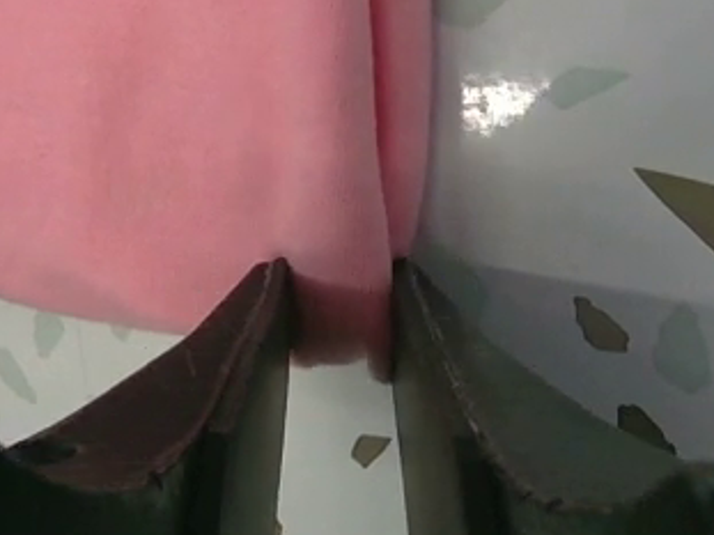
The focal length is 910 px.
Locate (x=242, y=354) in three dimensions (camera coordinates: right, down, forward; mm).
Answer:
(-13, 10, 105)

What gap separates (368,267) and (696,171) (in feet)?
0.160

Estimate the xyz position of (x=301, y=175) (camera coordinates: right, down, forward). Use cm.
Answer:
(-0.8, -1.4, 13.6)

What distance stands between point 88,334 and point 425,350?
0.361 ft

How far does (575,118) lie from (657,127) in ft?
0.038

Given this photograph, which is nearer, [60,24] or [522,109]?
[522,109]

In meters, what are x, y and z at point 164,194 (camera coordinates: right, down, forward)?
(-0.033, -0.013, 0.152)

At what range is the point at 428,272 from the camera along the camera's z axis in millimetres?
150

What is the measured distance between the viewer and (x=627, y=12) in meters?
0.119

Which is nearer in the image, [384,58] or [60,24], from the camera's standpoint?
[384,58]

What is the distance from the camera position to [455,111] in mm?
137

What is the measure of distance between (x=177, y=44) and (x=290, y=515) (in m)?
0.098

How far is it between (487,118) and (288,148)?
3.0 cm

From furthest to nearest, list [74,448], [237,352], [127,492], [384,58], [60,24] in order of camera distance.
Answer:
[60,24], [384,58], [237,352], [74,448], [127,492]

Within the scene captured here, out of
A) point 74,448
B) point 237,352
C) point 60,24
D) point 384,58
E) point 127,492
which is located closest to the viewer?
point 127,492

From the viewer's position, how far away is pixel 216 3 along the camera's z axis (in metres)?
0.135

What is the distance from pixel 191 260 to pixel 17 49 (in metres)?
0.051

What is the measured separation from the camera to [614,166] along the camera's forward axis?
128 millimetres

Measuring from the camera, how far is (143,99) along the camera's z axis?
5.83 inches

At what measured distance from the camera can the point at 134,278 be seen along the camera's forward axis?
6.38 inches

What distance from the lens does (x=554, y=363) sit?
145mm

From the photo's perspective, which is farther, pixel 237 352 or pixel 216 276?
pixel 216 276

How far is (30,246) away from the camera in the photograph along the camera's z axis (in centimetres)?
17.2
